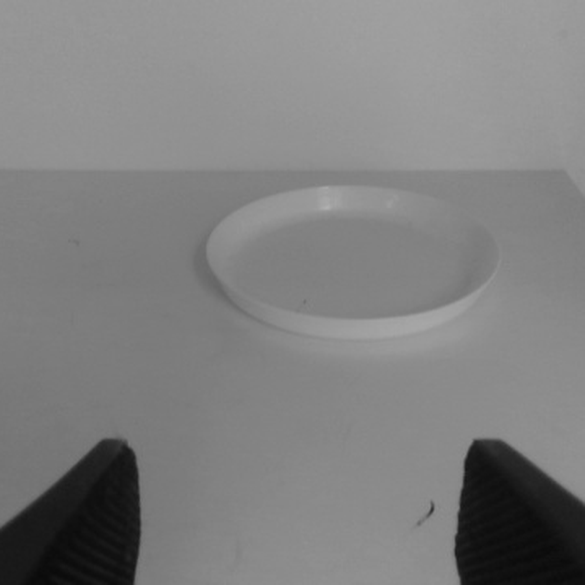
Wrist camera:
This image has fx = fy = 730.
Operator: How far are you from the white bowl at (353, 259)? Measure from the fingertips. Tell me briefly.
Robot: 379 millimeters in a straight line.
